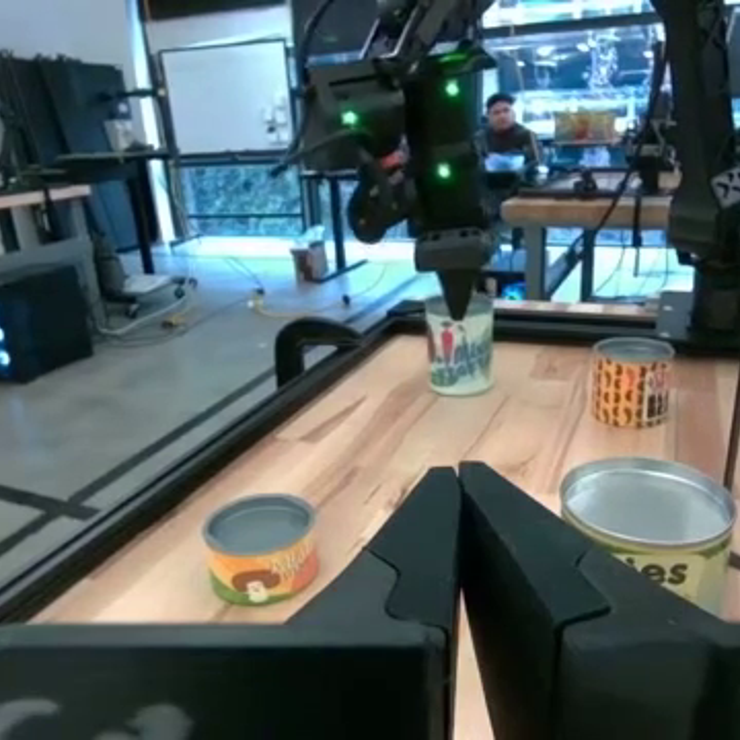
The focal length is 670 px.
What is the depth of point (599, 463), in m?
0.293
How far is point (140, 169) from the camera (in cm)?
422.3
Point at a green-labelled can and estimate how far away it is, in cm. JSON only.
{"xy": [644, 504], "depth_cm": 26.7}
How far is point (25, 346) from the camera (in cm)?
298.8
